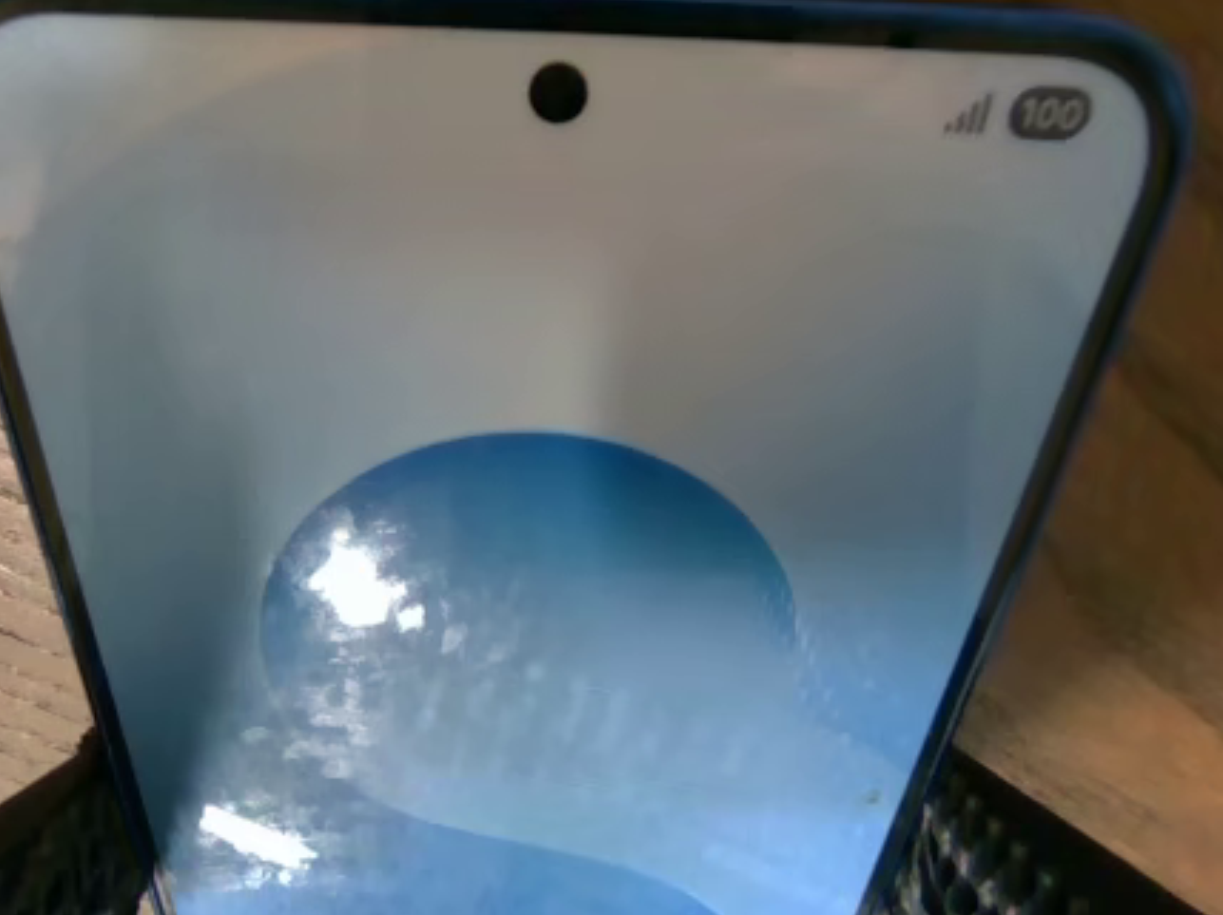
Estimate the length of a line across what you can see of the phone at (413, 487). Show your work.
Actual size ≈ 8.1 cm
Edge pixels: (20, 471), (1043, 513)
Size in the image = √((1043 - 20)² + (513 - 471)²) = 1024 px
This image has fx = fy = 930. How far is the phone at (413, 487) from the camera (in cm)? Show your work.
Distance from the camera = focal length · actual size / size in the image = 930 · 8.1 / 1024 = 7.4 cm
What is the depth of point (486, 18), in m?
0.057
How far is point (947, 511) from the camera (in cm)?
7.4
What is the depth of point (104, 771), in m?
0.091
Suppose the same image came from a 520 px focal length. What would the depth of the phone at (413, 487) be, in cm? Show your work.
Distance from the camera = focal length · actual size / size in the image = 520 · 8.1 / 1024 = 4.1 cm
